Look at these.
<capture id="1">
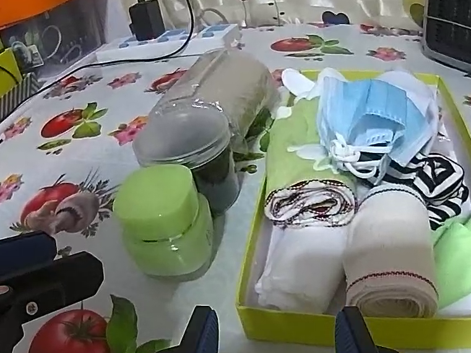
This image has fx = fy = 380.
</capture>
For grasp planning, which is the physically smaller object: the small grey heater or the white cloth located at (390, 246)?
white cloth
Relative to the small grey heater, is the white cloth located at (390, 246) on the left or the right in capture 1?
left
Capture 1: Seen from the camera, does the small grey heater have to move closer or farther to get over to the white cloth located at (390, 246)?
closer
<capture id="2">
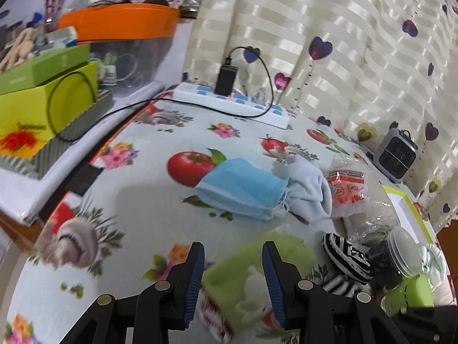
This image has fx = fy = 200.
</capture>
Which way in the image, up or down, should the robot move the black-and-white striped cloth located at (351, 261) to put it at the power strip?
up
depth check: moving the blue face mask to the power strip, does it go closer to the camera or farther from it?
farther
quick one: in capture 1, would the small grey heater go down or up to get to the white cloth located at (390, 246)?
down
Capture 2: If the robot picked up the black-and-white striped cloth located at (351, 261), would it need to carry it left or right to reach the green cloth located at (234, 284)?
left
